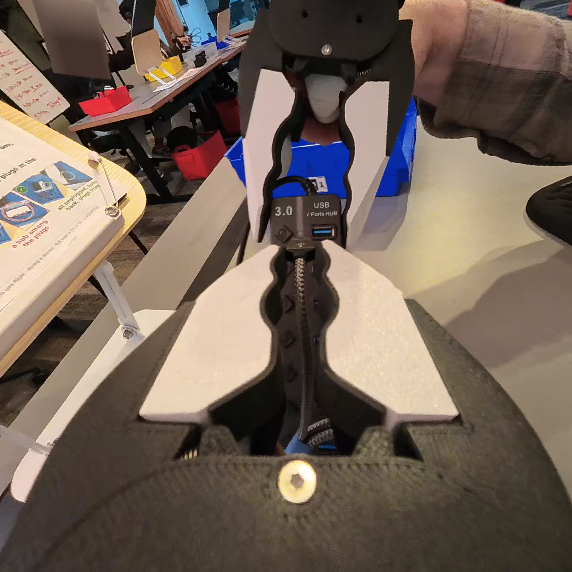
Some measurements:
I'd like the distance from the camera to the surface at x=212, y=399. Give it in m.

Roughly 0.067 m.

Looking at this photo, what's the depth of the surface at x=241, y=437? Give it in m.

The depth is 0.075 m.

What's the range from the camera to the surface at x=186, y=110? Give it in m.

I'd say 3.212 m.

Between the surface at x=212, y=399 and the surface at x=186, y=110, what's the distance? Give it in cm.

Close to 382.5 cm.

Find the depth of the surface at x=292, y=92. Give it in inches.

Close to 6.8 in.

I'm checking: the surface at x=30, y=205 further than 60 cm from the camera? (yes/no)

No.

